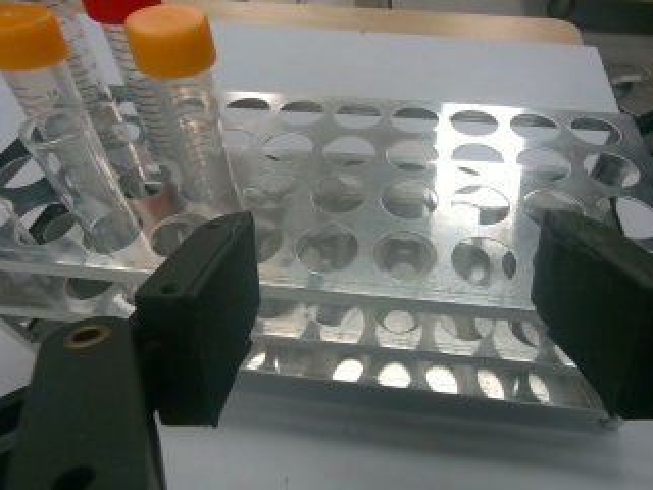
Estimate depth: the point at x=611, y=454.
A) 15.5 cm B) 27.5 cm
Answer: A
depth from camera for the point at x=196, y=111
A) 6.4 cm B) 13.0 cm
Answer: B
i need the depth for the point at x=15, y=33
A) 12.3 cm B) 22.5 cm
Answer: A
Can you estimate how far the point at x=480, y=194 is from the point at x=611, y=454?
A) 11.0 cm B) 5.4 cm
Answer: A
What is the distance between the camera and the point at x=464, y=274?
A) 12.9 cm B) 25.8 cm
Answer: A
